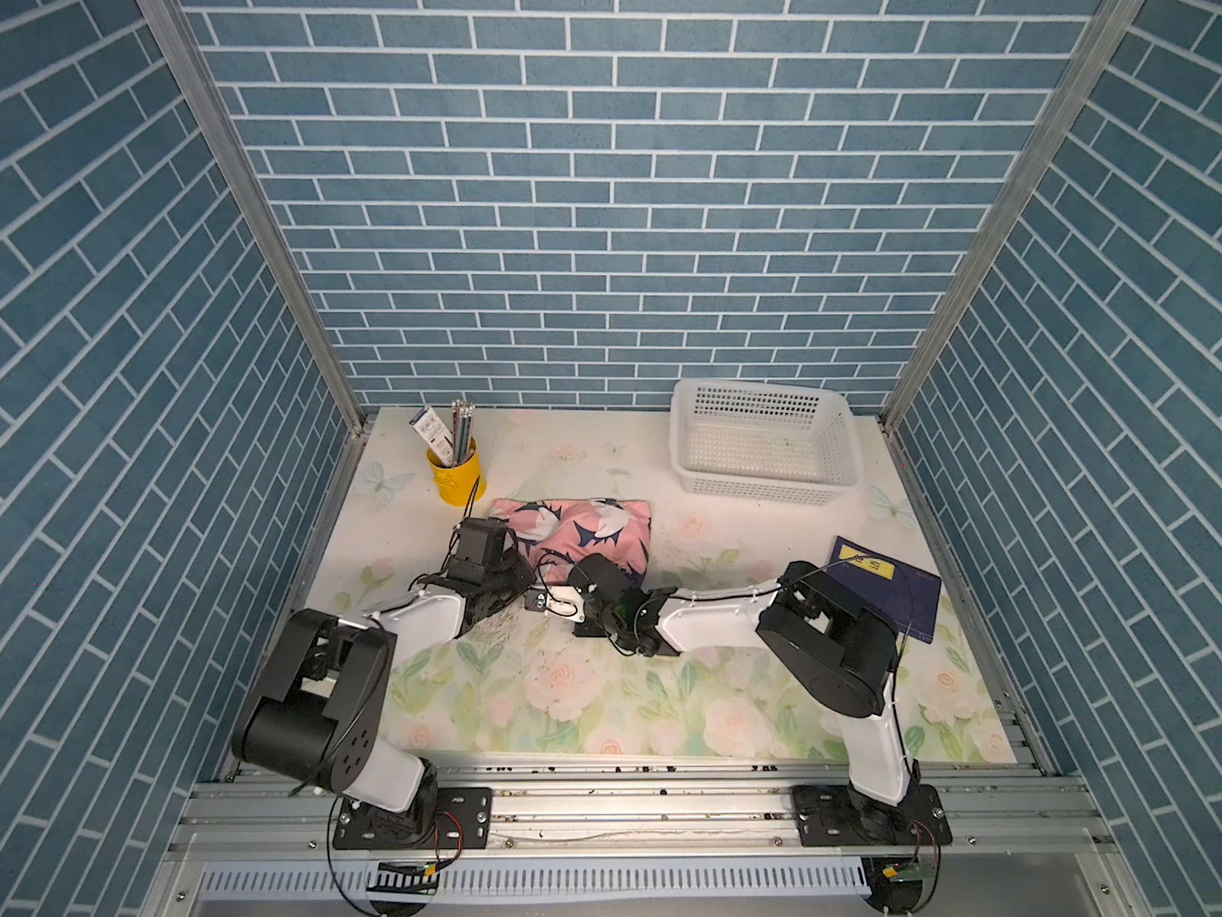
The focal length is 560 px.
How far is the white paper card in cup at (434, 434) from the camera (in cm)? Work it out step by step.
Opposite edges: (416, 411), (453, 456)
Physical size: about 10.9 cm
Apparent size = sqrt((453 - 416)^2 + (456 - 411)^2) = 58 px
Depth = focal length * physical size / apparent size = 560 * 10.9 / 58 = 105.2 cm
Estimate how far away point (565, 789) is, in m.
0.789
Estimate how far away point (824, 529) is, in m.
1.063
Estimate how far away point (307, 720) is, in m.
0.447
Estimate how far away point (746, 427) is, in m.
1.201
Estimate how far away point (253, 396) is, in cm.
91.1
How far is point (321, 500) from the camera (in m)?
1.142
